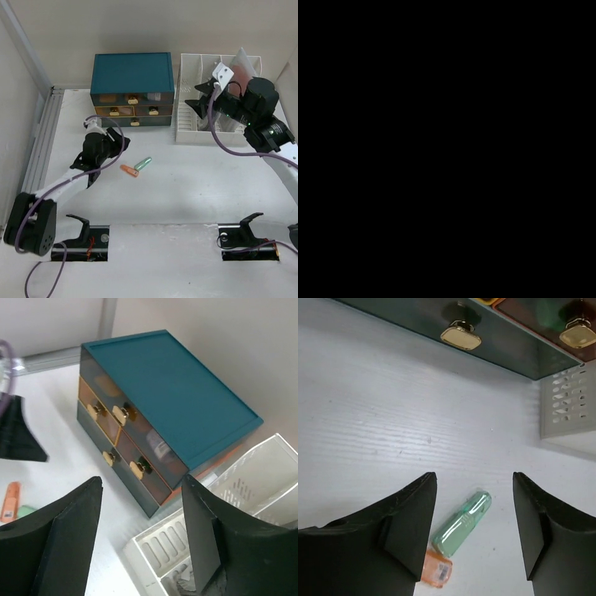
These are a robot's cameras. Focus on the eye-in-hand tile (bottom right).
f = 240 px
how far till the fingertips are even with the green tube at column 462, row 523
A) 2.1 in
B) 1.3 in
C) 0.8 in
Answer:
C) 0.8 in
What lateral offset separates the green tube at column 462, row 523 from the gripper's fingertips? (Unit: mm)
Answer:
Left: 15 mm.
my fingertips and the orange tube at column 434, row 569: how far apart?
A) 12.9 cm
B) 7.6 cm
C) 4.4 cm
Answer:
A) 12.9 cm
